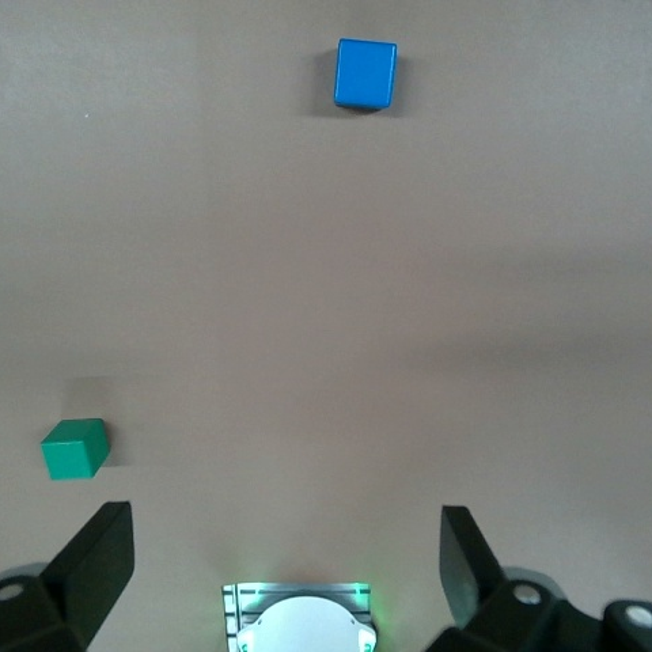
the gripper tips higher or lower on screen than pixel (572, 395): lower
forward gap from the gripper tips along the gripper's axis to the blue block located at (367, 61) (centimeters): 30.7
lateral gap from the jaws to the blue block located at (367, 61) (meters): right: 0.048
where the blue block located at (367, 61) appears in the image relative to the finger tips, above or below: above
